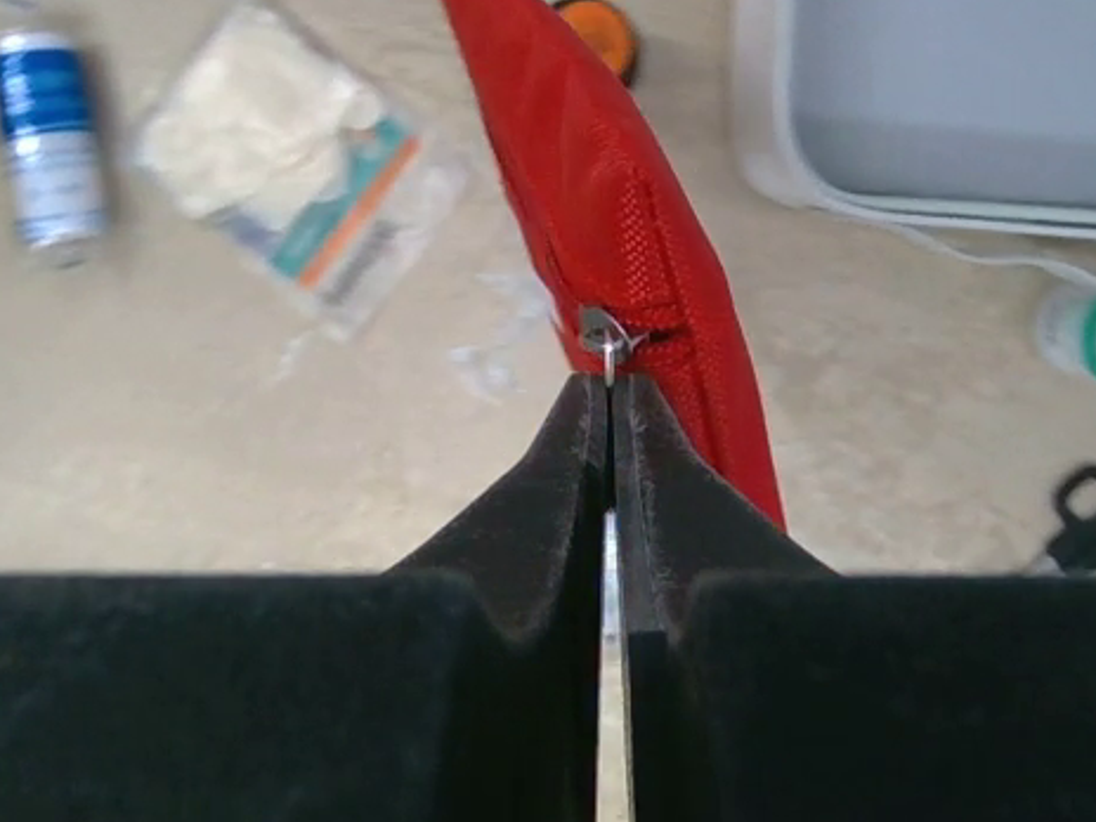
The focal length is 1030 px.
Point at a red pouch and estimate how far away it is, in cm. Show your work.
Position in the image: (627, 261)
Edge pixels: (528, 245), (681, 187)
Span in pixels = √((681 − 528)² + (245 − 187)²) = 164 px
Real span ≈ 2.4 cm
Depth = focal length × real span ÷ span in pixels = 1030 × 2.4 ÷ 164 = 15.1 cm
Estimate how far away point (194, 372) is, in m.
0.441
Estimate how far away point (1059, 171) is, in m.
0.464
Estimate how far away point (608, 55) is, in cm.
35.0
